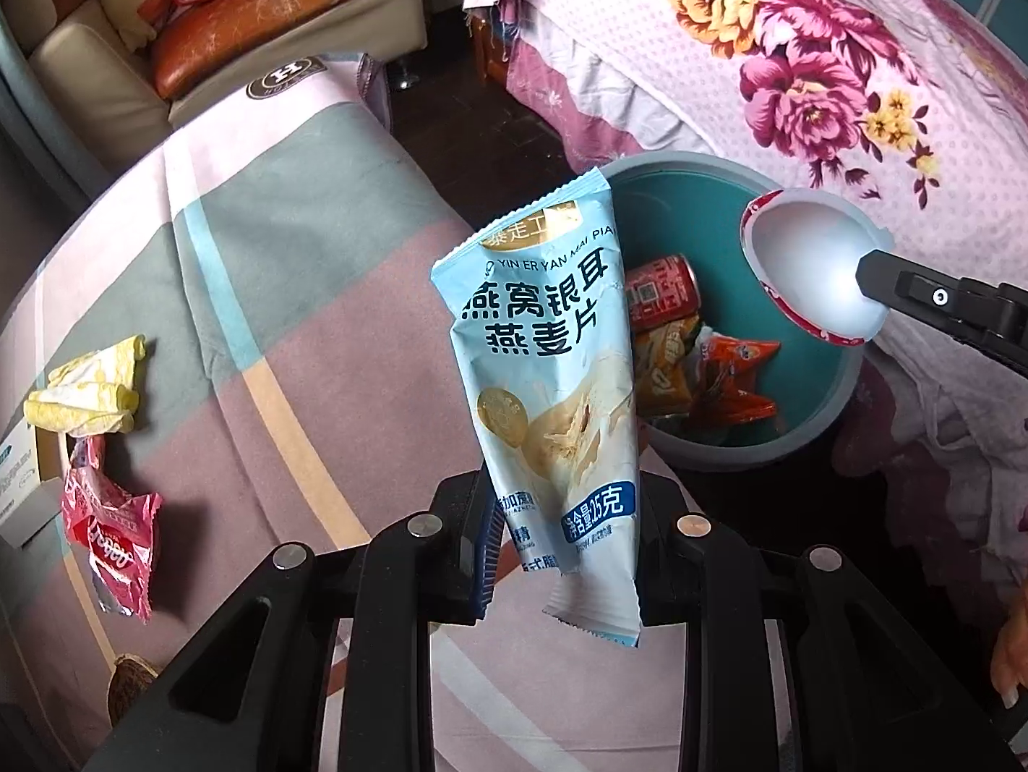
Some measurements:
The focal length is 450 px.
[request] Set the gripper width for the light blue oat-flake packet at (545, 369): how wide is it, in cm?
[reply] 3.2 centimetres
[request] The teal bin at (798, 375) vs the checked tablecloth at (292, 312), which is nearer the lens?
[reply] The checked tablecloth
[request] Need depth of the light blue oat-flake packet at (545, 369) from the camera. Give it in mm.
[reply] 87 millimetres
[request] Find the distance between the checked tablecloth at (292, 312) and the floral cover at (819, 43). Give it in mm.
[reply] 435 millimetres
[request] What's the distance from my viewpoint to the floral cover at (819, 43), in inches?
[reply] 10.6 inches
